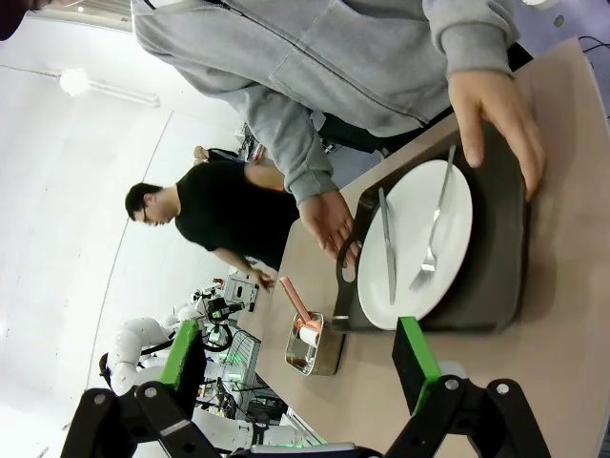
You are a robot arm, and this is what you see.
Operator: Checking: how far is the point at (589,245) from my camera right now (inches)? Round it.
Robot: Approximately 10in.
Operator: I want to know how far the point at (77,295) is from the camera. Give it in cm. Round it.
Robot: Approximately 405cm.
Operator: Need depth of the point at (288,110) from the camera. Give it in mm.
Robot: Close to 655mm.
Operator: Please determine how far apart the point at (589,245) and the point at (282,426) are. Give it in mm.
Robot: I get 1079mm.
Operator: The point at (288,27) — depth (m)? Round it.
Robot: About 0.47m from the camera.
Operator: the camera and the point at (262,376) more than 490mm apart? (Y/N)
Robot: Y
